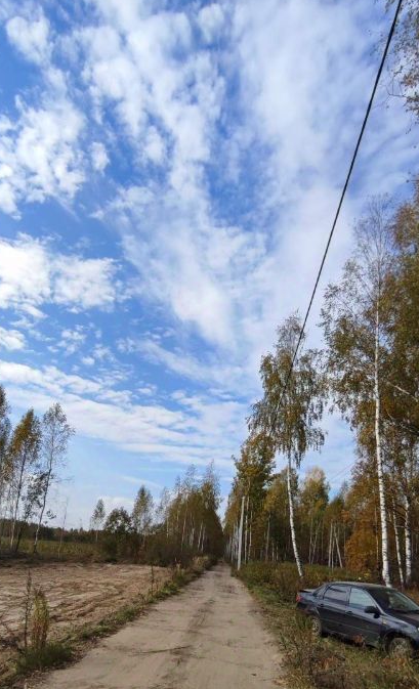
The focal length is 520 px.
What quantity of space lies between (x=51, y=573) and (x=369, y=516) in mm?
17567

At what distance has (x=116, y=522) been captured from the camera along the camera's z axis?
4365cm

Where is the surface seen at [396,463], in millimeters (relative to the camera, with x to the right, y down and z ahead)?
(6704, 4256, 18484)

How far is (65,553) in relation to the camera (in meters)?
45.0

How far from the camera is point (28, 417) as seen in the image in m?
42.3

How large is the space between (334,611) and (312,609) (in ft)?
3.25

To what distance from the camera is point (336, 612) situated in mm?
11515

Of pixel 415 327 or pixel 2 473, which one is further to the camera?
pixel 2 473

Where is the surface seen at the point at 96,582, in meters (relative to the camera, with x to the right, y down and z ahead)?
(-5.19, 10.96, 23.65)

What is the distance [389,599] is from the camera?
1083cm

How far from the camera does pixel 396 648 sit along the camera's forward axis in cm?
926

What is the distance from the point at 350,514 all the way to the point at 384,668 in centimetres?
2589

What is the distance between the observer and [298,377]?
2545cm

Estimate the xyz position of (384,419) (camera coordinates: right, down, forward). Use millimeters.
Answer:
(5745, 2459, 16967)

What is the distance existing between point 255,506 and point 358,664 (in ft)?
124

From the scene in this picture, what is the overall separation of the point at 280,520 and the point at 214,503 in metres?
8.83

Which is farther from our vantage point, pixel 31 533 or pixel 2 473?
pixel 31 533

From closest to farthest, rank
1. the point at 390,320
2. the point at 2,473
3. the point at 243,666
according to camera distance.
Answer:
1. the point at 243,666
2. the point at 390,320
3. the point at 2,473

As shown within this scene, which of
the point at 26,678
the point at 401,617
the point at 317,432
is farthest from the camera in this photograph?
the point at 317,432

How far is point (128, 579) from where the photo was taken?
83.3 feet

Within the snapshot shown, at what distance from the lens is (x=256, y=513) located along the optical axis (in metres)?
45.2

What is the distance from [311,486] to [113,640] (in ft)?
213

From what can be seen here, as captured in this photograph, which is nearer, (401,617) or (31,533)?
(401,617)
